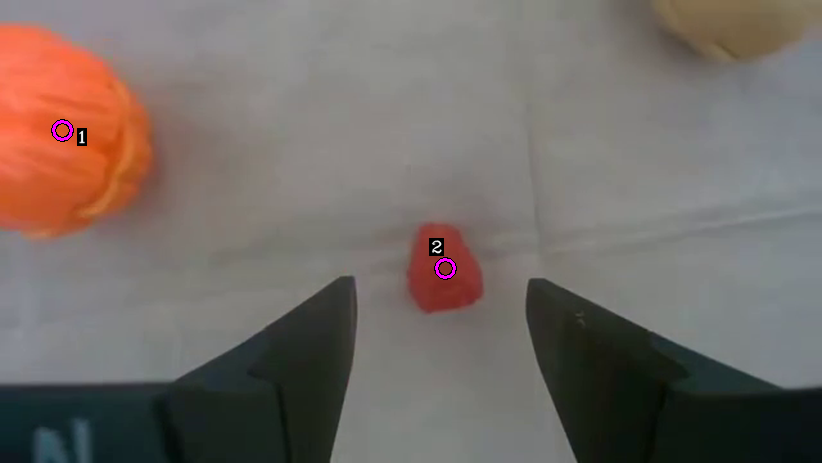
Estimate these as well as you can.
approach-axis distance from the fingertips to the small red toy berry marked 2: 1.6 cm
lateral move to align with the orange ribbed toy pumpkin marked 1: left: 8.9 cm
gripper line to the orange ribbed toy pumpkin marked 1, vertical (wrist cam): up: 4.3 cm
